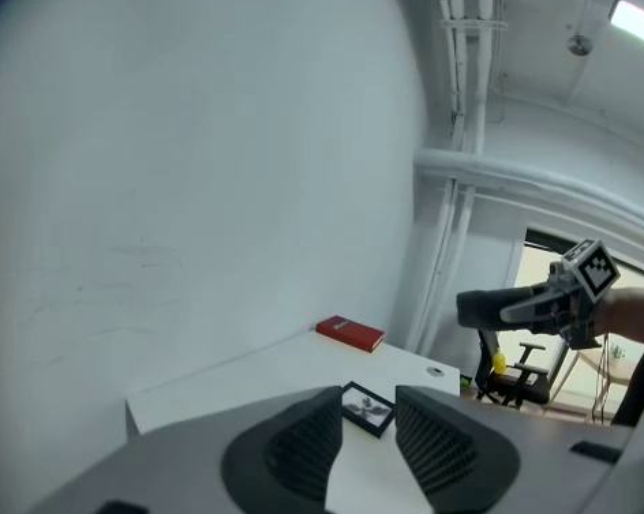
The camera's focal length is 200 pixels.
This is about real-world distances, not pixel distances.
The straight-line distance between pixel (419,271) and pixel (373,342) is 139.7 centimetres.
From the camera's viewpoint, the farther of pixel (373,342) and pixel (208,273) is pixel (373,342).
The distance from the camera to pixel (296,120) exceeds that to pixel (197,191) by 16.1 centimetres.
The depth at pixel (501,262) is 150.3 centimetres.
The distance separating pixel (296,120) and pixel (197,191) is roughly 35.3 centimetres.
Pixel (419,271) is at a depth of 186.0 centimetres.
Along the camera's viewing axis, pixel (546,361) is 117.1 centimetres out.
